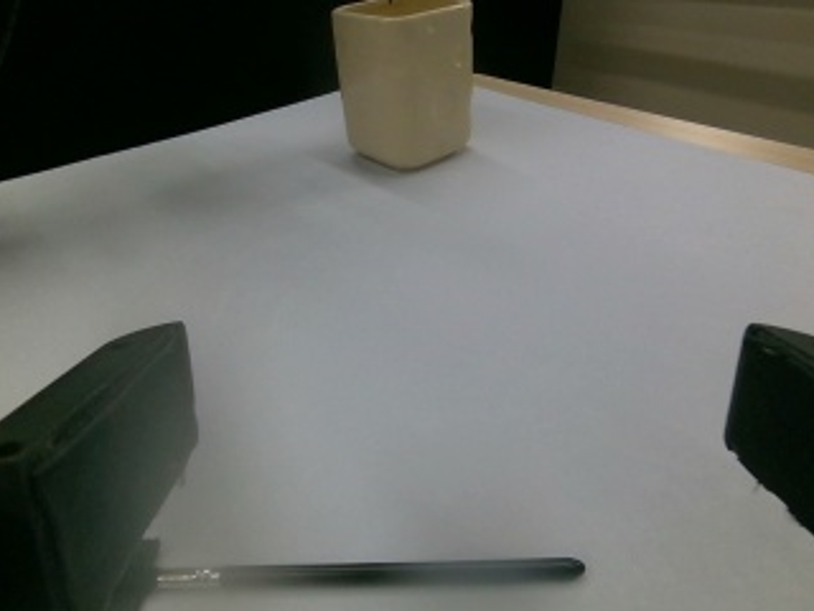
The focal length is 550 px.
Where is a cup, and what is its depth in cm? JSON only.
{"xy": [403, 39], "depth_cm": 36.6}
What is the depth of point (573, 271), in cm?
30.5
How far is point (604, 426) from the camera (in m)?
0.217
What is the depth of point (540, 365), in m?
0.248
